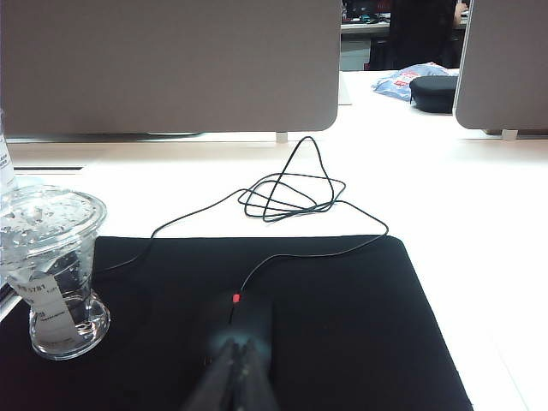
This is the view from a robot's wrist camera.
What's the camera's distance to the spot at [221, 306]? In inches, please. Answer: 11.8 in
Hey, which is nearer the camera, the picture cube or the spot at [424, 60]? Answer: I can't find the picture cube in this picture.
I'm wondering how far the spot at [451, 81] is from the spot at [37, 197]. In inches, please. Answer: 33.7 in
